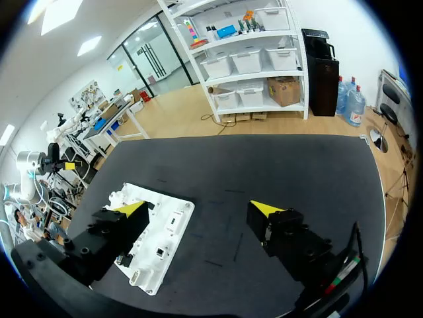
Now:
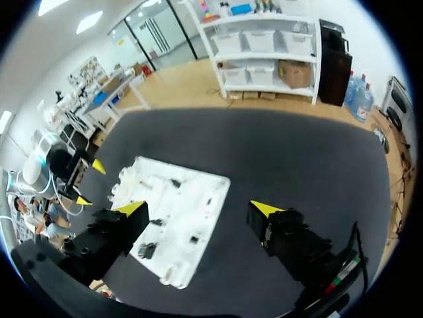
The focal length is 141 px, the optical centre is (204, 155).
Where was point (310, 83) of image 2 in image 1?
[300, 98]
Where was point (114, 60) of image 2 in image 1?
[114, 85]
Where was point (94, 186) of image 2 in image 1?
[91, 206]
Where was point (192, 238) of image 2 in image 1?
[158, 251]
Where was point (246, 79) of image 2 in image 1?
[237, 102]
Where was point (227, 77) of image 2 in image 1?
[219, 101]
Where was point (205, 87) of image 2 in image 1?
[200, 112]
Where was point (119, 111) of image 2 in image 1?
[118, 138]
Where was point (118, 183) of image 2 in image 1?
[108, 204]
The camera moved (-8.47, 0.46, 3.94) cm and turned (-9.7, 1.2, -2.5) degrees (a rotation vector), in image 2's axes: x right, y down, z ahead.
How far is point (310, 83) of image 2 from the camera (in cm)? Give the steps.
Same point in image 1: (300, 98)
Lens distortion: too large to triangulate
Depth ≈ 99.6 cm
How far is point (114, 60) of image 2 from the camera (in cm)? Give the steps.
Same point in image 1: (114, 85)
Lens distortion: too large to triangulate
Depth ≈ 251.1 cm
